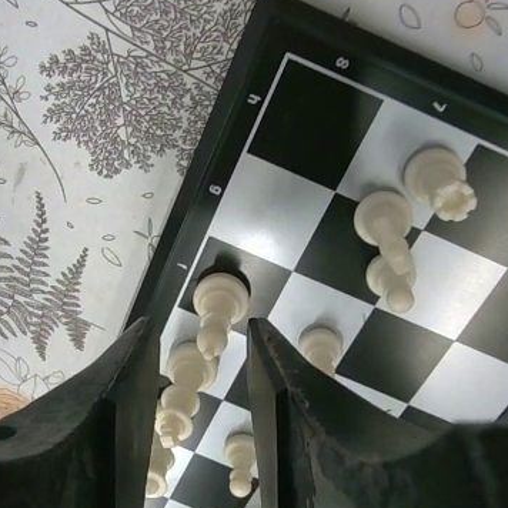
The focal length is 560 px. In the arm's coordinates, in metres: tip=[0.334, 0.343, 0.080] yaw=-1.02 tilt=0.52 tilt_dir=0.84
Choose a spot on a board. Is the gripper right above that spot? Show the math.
Board: pixel (324, 107)
Where the gripper would land: (224, 261)
Error right in the image ≈ 0.030 m
Error up in the image ≈ 0.053 m
Image right, in the arm's axes = (cos(yaw), sin(yaw)) = (cos(-1.02), sin(-1.02)) = (0.523, -0.852)
Image up, in the arm's axes = (-sin(yaw), cos(yaw)) = (0.852, 0.523)
Move = error right × image right + error up × image up = 0.030 × (0.523, -0.852) + 0.053 × (0.852, 0.523) = (0.061, 0.002) m
Target = tip + move = (0.334, 0.343) + (0.061, 0.002) = (0.395, 0.345) m
Length of the move = √(0.061² + 0.002²) = 0.061 m
Lined up (within 0.02 m)? 0.061 ≥ 0.02, so no
